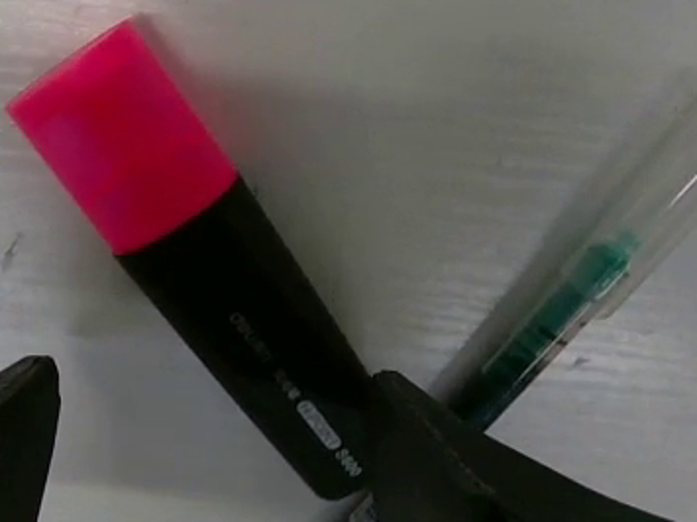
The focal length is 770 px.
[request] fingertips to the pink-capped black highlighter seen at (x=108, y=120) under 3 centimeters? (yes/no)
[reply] No
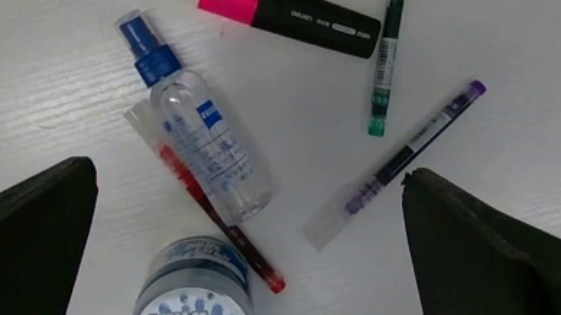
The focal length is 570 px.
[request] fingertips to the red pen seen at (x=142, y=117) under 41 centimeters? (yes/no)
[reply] Yes
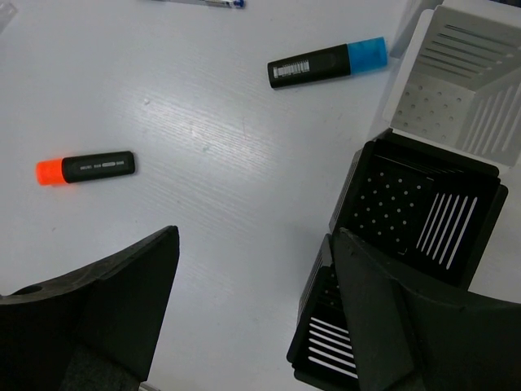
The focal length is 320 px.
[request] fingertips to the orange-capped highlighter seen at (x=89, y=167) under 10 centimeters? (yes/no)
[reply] No
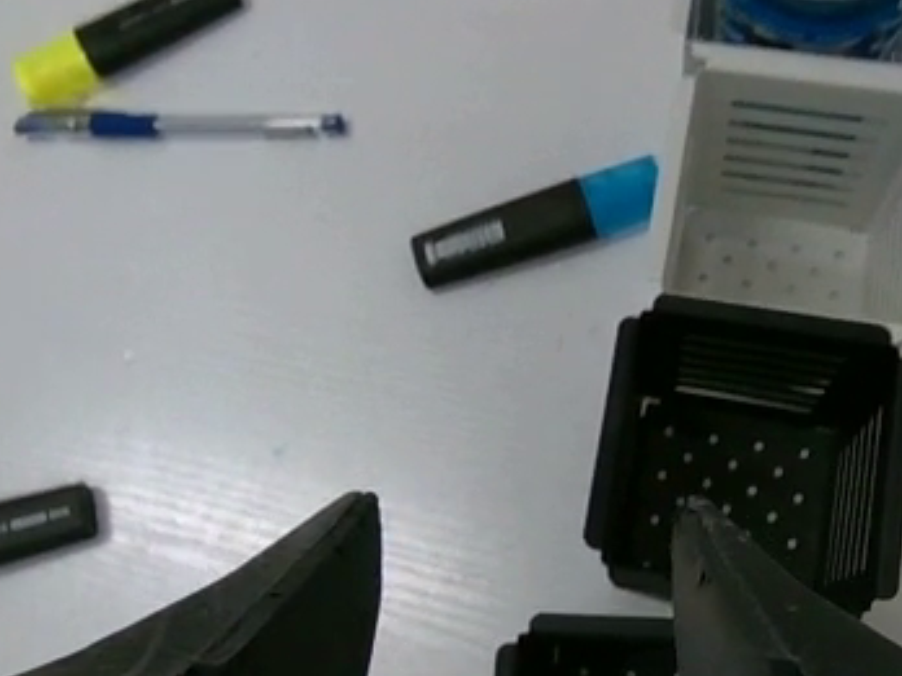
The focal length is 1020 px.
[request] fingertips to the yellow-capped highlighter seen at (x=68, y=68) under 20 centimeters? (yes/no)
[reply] No
